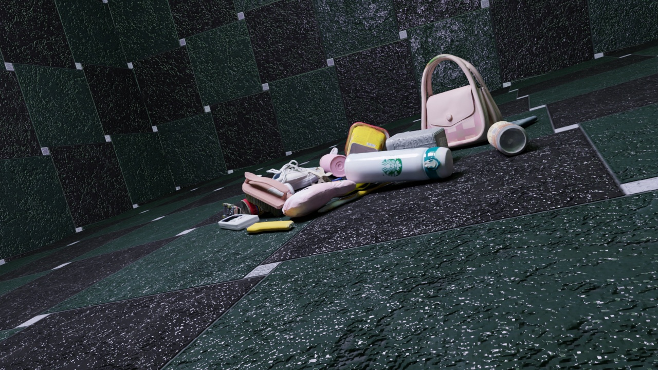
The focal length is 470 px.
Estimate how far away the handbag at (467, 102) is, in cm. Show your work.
Endpoints: (452, 55), (452, 147)
Physical size ≈ 23.2 cm
Size in the image = 147 - 55 = 92 px
Depth = focal length · physical size / size in the image = 470 · 23.2 / 92 = 118.5 cm
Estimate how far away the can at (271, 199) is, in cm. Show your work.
Endpoints: (242, 184), (285, 201)
Physical size ≈ 11.7 cm
Size in the image = √((285 - 242)² + (201 - 184)²) = 46 px
Depth = focal length · physical size / size in the image = 470 · 11.7 / 46 = 119.5 cm
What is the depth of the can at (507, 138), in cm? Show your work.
Endpoints: (487, 138), (527, 138)
Physical size ≈ 7.9 cm
Size in the image = 527 - 487 = 40 px
Depth = focal length · physical size / size in the image = 470 · 7.9 / 40 = 92.8 cm
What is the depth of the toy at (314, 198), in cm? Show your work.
Endpoints: (284, 214), (350, 180)
Physical size ≈ 15.6 cm
Size in the image = √((350 - 284)² + (214 - 180)²) = 74 px
Depth = focal length · physical size / size in the image = 470 · 15.6 / 74 = 99.1 cm
